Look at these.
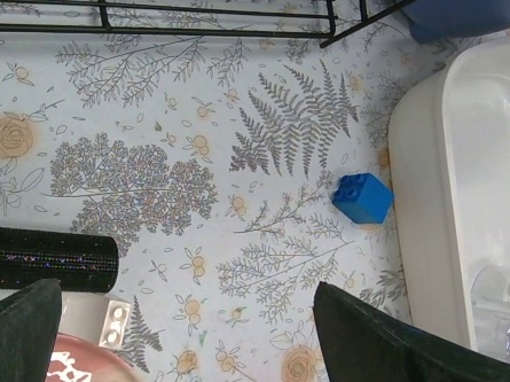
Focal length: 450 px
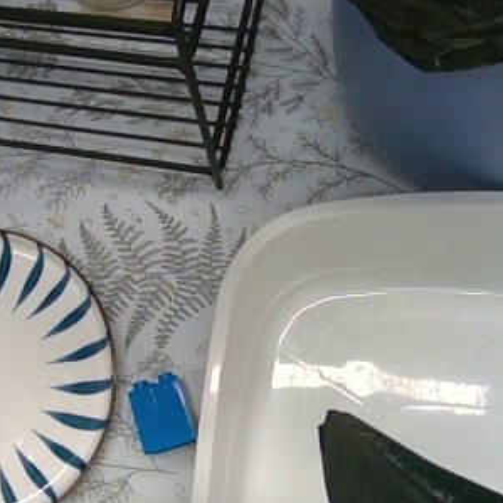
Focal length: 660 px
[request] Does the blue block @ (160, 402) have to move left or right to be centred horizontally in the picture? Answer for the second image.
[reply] Right
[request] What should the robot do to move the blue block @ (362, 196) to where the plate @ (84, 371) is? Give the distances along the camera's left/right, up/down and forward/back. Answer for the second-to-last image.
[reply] Left 22.7 centimeters, then down 13.0 centimeters, then back 8.4 centimeters
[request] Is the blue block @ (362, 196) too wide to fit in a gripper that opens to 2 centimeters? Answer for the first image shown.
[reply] Yes
